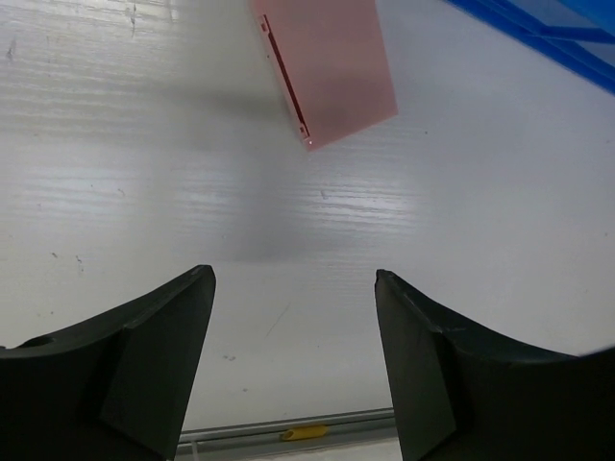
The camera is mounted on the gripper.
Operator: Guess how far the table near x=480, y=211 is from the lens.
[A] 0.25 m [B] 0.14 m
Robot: A
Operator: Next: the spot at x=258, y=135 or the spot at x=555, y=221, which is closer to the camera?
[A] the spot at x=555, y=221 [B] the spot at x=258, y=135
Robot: B
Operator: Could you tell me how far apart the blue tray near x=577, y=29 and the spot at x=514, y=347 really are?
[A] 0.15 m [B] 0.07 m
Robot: A
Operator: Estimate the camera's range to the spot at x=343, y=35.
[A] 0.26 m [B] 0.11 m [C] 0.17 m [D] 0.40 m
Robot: C
